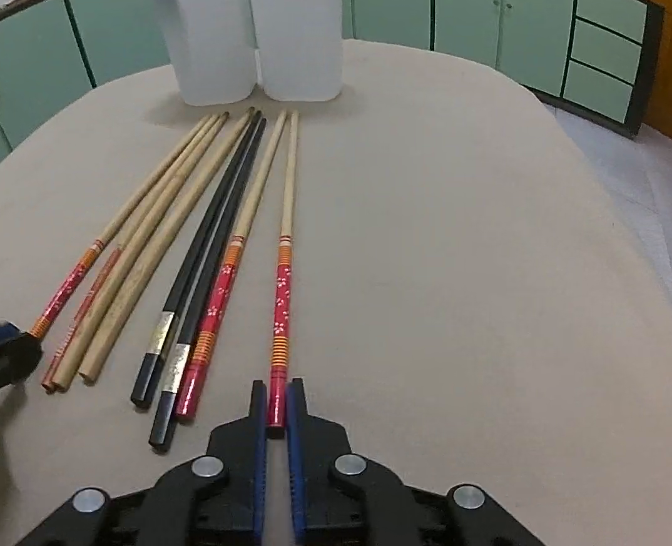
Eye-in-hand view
Input: Along the viewing direction, how far away is the spot at <99, 272>? A rough figure will do.
Output: Close to 167 millimetres.
Input: Which is further into the scene, the spot at <441, 428> or the spot at <139, 319>?
Output: The more distant is the spot at <139, 319>.
Input: Is the distance from the camera to the spot at <296, 104> greater than the distance to the spot at <86, 435>? Yes or no?
Output: Yes.
